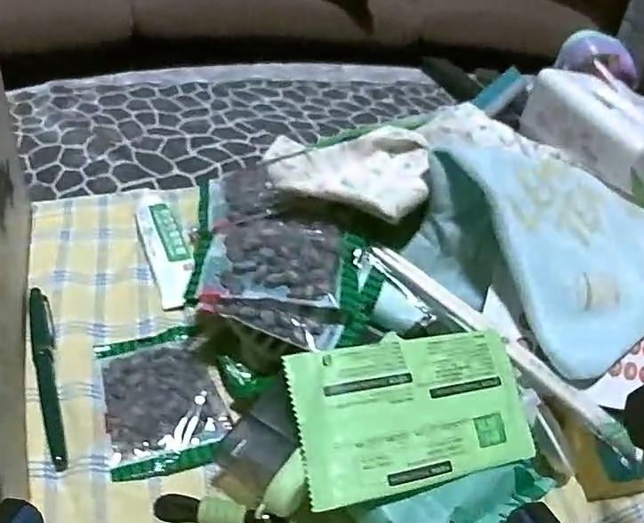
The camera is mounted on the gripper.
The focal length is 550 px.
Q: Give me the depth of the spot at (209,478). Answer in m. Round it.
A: 0.25 m.
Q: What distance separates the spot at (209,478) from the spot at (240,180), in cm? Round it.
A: 17 cm.
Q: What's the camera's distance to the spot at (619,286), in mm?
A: 292 mm.
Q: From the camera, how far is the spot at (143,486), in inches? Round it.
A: 9 in.
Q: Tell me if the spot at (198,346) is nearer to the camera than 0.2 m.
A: No.
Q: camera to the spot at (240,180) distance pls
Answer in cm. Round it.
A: 32 cm.
